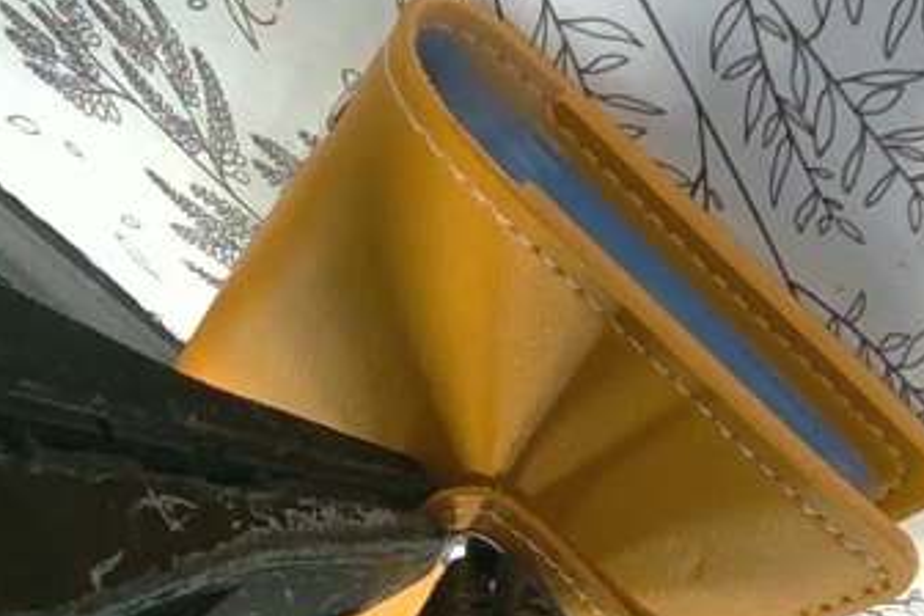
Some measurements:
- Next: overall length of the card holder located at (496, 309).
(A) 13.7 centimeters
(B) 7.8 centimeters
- B
